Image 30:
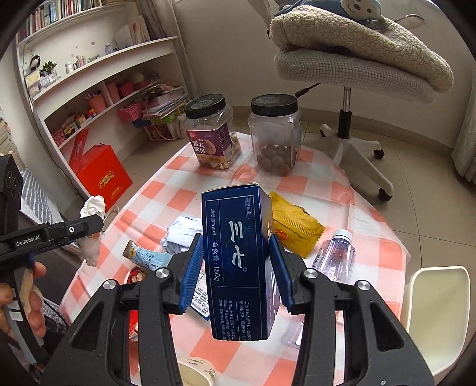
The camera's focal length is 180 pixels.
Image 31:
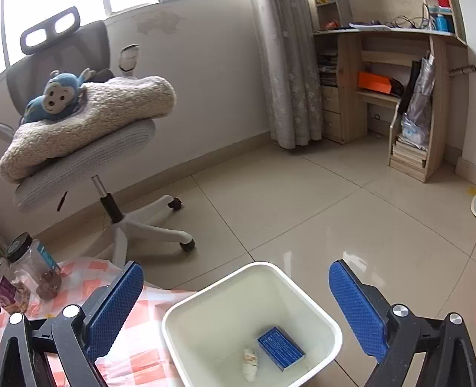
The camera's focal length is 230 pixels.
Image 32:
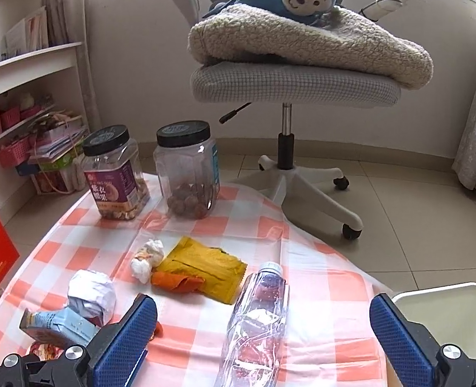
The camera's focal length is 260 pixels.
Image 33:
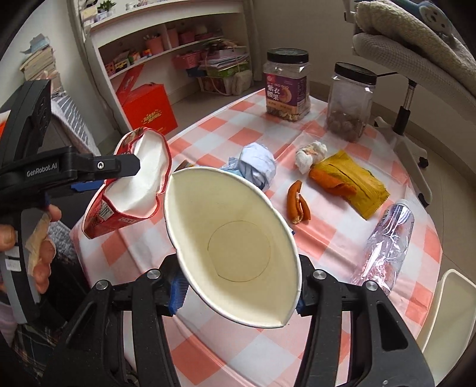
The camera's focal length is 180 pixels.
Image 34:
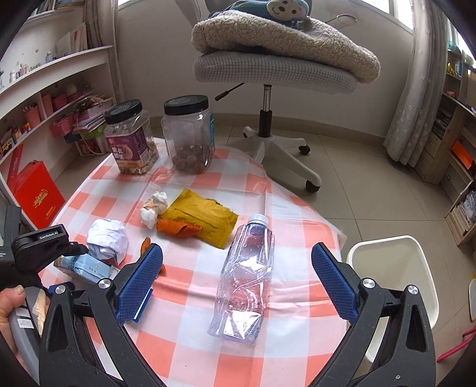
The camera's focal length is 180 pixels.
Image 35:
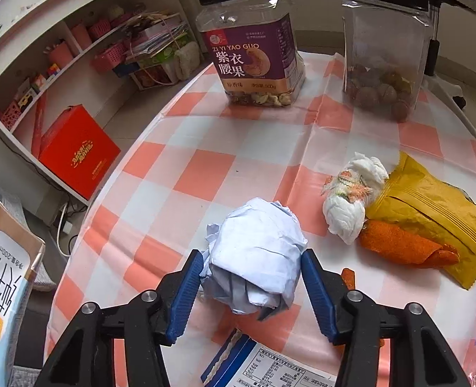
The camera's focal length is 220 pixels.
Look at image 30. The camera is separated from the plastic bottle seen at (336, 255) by 8.0 inches.
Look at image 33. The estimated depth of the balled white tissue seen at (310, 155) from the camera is 11.0 inches.
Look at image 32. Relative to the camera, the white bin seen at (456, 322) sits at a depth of 11.5 inches.
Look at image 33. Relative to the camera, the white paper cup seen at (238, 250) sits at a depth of 3.7 inches.
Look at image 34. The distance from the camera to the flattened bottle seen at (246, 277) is 7.7 inches.
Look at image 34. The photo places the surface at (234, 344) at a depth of 6.7 inches.
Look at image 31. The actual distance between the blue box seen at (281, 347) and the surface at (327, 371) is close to 5.4 inches.
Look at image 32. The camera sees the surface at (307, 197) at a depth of 31.6 inches.
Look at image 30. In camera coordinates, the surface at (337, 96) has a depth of 35.7 inches.
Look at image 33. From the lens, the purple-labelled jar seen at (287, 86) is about 13.1 inches away.
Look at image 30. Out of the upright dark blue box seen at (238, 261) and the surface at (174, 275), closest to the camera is the surface at (174, 275).
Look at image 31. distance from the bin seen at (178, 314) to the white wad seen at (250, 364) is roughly 9.5 inches
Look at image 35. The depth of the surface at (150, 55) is 30.9 inches.
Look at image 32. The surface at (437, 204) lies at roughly 35.8 inches from the camera.
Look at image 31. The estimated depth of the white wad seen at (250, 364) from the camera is 16.6 inches.
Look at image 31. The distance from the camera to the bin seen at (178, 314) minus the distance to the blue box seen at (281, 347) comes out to -3.4 inches.
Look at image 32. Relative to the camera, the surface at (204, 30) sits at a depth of 17.5 inches.
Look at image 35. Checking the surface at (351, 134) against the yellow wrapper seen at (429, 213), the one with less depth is the yellow wrapper seen at (429, 213).
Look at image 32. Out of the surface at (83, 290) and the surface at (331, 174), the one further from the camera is the surface at (331, 174).
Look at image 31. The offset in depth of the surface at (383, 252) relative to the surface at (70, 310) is 22.4 inches.
